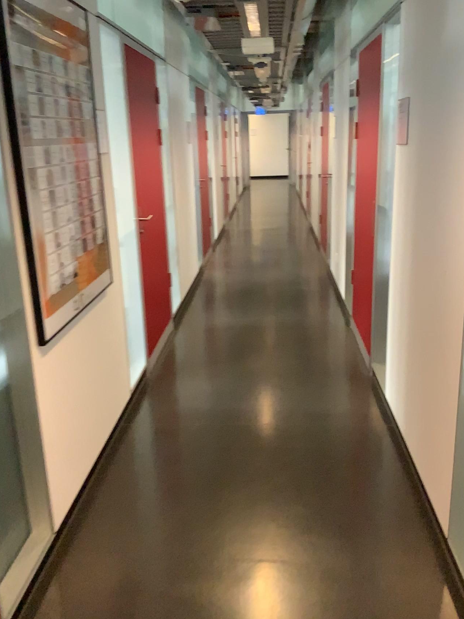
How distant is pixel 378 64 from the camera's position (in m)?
3.43

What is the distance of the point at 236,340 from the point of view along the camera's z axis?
464 cm

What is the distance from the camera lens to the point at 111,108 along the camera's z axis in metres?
3.20

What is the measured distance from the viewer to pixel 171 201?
480 cm

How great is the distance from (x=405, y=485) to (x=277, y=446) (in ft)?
2.23

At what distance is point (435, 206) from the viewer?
2.27m

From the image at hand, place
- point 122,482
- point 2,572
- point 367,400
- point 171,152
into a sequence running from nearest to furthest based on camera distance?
1. point 2,572
2. point 122,482
3. point 367,400
4. point 171,152

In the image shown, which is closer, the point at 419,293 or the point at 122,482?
the point at 419,293

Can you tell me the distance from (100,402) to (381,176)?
7.02 ft

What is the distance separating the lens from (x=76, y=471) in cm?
256

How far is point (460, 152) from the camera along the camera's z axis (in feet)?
6.24

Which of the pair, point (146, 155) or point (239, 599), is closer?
point (239, 599)

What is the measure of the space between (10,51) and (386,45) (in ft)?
7.16

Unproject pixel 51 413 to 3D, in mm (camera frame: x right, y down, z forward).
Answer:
(-701, 405, 2270)

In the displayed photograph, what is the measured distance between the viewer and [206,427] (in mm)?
3278

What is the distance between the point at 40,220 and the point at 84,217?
0.48 meters

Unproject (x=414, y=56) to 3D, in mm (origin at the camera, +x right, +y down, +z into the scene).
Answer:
(794, -1102, 2489)

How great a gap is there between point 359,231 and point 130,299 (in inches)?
67.9

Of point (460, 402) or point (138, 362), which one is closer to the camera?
point (460, 402)

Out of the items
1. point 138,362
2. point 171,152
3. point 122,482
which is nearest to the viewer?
point 122,482

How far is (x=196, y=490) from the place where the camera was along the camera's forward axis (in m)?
2.70

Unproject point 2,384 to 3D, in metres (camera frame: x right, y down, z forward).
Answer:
(-0.80, 0.26, 2.03)

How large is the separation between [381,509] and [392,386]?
87 cm
